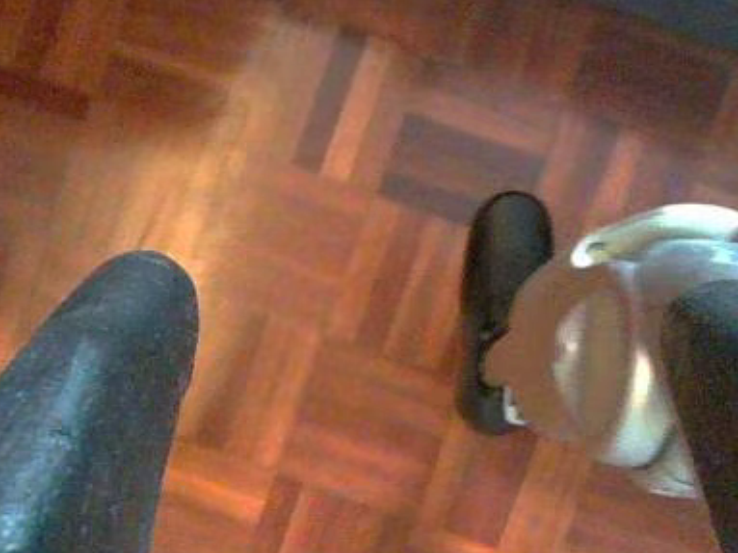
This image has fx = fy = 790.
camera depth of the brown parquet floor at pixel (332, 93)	26.4 inches
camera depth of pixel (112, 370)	2.8 inches
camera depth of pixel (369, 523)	27.0 inches
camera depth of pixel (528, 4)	25.9 inches
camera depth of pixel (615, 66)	26.3 inches
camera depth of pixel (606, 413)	10.9 inches
